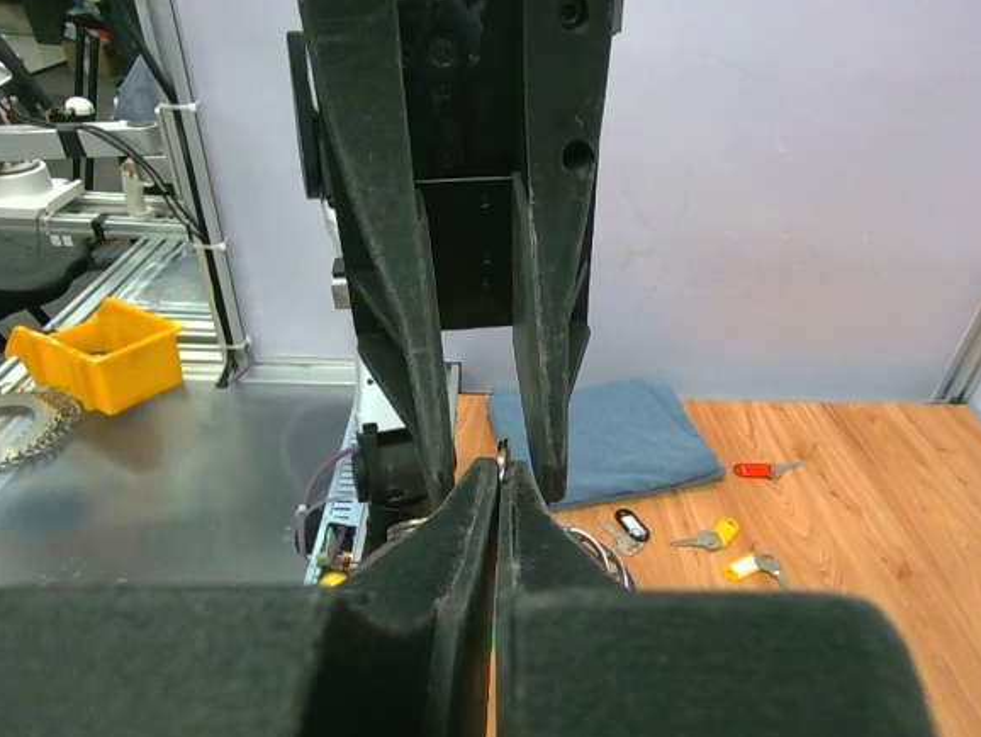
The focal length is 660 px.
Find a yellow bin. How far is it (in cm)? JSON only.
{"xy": [114, 360], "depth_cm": 74.5}
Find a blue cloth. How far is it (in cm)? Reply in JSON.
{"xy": [633, 444], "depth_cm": 77.9}
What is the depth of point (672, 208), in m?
0.799
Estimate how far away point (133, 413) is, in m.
0.789
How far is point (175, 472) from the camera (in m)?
0.716
